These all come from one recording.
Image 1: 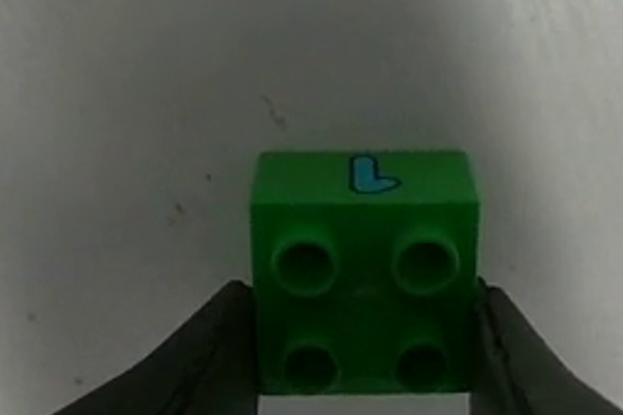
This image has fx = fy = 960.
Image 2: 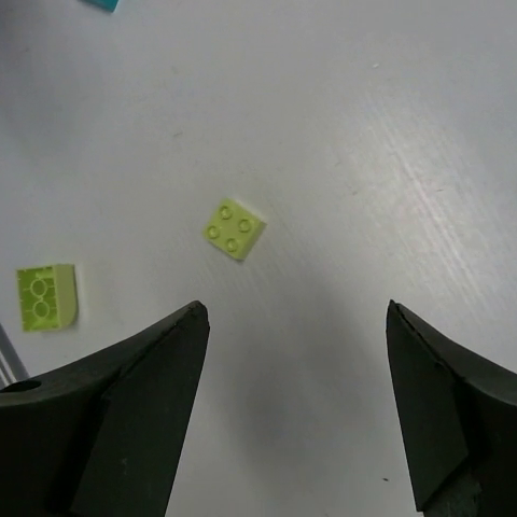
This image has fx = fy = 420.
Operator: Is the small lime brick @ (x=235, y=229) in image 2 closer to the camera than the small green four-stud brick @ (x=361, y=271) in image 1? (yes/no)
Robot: No.
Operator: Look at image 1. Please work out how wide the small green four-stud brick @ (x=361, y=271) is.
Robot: 0.031 metres.
